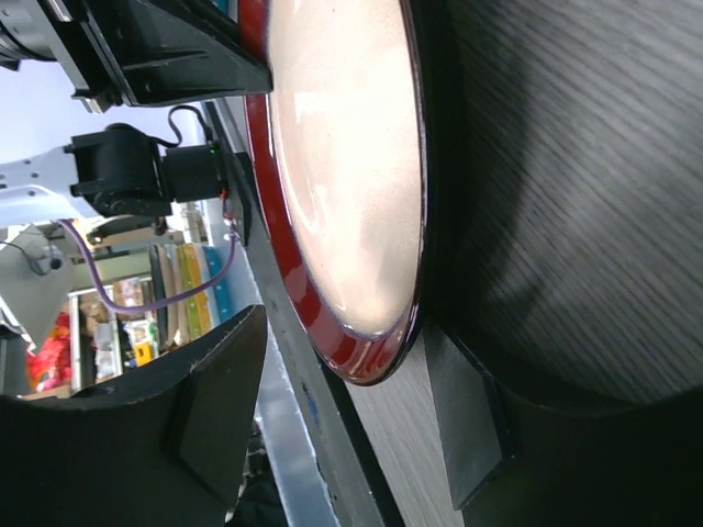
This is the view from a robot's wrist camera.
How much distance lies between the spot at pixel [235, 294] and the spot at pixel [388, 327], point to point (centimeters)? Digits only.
55.8
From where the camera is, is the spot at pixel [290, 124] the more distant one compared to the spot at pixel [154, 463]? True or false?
True
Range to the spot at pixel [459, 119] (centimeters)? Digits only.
11.3
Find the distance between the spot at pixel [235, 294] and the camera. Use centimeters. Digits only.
69.1
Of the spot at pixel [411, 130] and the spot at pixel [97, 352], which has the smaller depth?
spot at pixel [411, 130]
